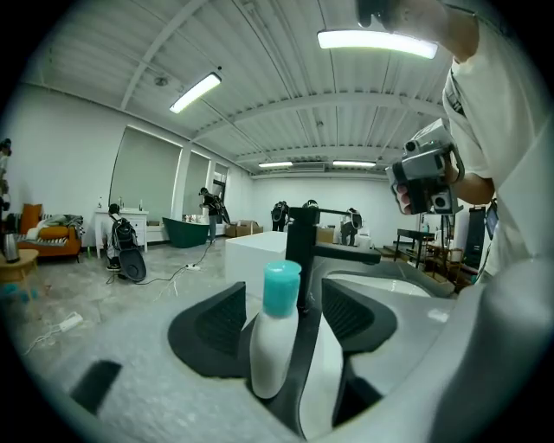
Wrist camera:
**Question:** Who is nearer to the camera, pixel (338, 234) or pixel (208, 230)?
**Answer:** Pixel (208, 230), I think.

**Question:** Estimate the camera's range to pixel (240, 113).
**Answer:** Roughly 2.20 m from the viewpoint.

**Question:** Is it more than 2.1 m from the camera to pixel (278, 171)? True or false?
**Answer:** true

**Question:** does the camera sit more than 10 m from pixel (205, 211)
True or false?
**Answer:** false

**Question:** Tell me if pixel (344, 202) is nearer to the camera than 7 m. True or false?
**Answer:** true

